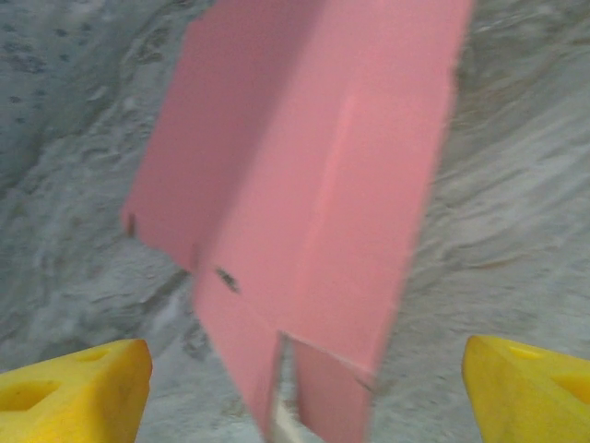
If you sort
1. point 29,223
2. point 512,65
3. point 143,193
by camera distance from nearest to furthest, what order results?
point 512,65
point 143,193
point 29,223

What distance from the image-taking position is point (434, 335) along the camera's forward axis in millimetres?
198

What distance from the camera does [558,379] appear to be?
68mm

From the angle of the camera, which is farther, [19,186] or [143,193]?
[19,186]

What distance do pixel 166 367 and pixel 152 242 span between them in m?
0.107

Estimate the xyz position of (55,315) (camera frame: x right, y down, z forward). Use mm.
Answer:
(-252, 96, 370)

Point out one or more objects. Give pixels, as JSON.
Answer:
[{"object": "blank", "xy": [304, 185]}]

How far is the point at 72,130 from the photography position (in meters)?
0.436

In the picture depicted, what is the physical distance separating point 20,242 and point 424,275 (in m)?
0.472

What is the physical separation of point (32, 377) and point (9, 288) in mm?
463

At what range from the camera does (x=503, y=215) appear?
0.194 meters

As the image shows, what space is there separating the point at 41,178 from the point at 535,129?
517 millimetres

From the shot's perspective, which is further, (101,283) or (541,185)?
(101,283)

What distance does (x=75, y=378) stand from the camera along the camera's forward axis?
0.070 meters

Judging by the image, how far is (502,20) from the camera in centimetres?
21.7

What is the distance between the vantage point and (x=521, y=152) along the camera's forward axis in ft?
0.645

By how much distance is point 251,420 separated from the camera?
23.9 centimetres

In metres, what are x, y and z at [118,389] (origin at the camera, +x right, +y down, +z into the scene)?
(-0.040, 0.037, 0.079)
